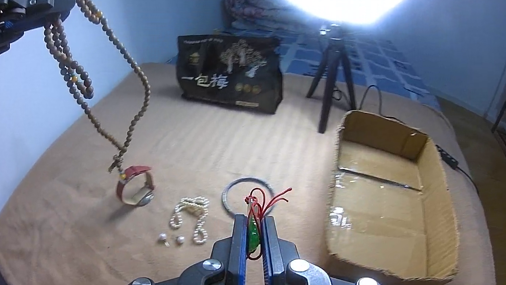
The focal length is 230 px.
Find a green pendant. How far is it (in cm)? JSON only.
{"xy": [253, 232], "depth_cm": 11.5}
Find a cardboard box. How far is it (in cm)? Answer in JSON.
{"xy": [391, 228], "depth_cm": 24.8}
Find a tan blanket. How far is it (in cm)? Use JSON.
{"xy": [66, 245], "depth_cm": 23.8}
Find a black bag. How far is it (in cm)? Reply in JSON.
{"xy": [218, 68], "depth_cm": 43.6}
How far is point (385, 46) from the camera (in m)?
1.00
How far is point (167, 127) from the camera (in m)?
0.42
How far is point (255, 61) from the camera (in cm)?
40.3
